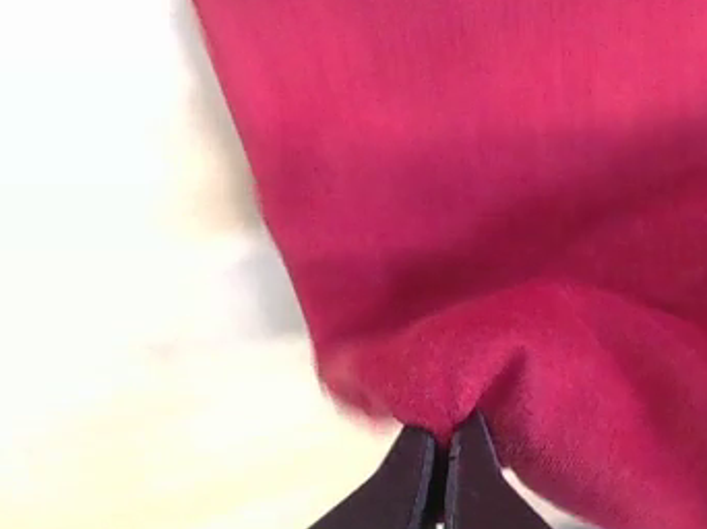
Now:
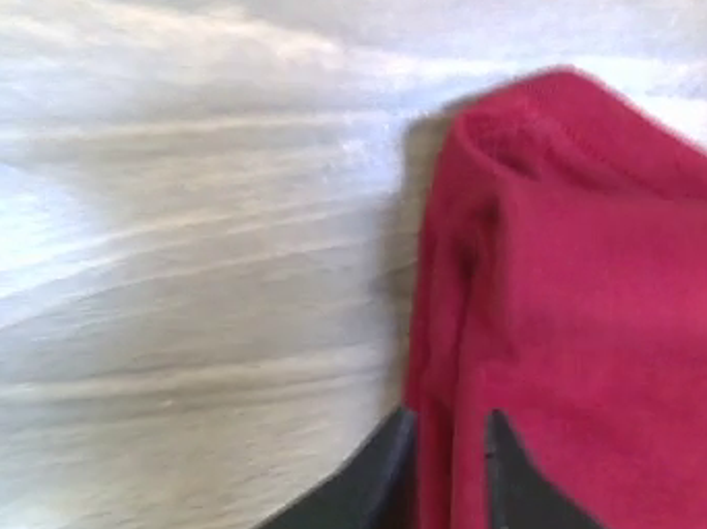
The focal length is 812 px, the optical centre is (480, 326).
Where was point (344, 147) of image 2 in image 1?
out of view
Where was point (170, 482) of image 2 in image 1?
out of view
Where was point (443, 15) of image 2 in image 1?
out of view
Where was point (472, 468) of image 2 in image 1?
moved
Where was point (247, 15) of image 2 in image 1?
out of view
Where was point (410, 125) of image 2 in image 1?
out of view
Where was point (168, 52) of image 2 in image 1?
out of view
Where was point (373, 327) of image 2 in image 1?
out of view
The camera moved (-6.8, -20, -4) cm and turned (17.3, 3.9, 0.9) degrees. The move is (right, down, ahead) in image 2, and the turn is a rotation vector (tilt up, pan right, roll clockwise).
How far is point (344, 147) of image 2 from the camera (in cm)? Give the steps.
In image 1: out of view, so can't triangulate
Estimated depth ≈ 19.7 cm
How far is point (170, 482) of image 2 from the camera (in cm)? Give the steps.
In image 1: out of view, so can't triangulate
Estimated depth ≈ 19.4 cm
